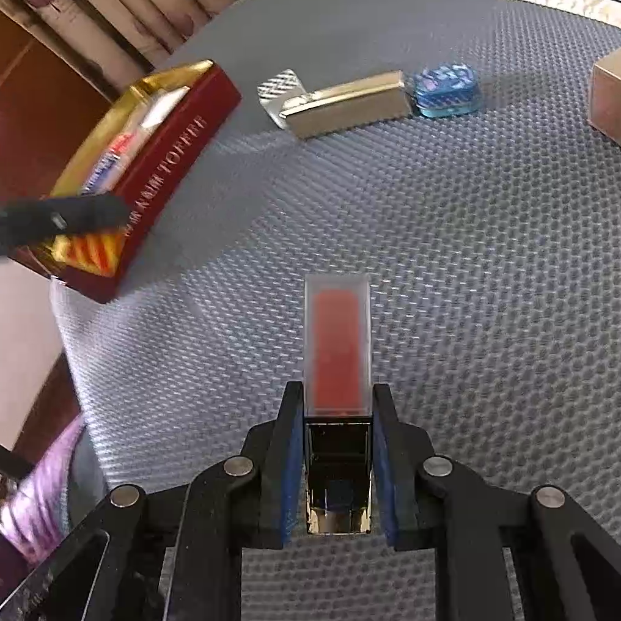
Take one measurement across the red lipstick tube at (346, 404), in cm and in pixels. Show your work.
Actual size ≈ 1.8 cm
Opposite edges: (304, 404), (371, 404)
Size in the image = 371 - 304 = 67 px
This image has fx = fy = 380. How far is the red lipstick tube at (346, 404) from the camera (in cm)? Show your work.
Depth = focal length × actual size / size in the image = 380 × 1.8 / 67 = 10.2 cm
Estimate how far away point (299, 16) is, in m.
0.40
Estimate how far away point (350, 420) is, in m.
0.10
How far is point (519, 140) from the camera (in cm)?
19.2
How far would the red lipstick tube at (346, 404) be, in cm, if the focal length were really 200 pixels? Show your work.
Depth = focal length × actual size / size in the image = 200 × 1.8 / 67 = 5.4 cm
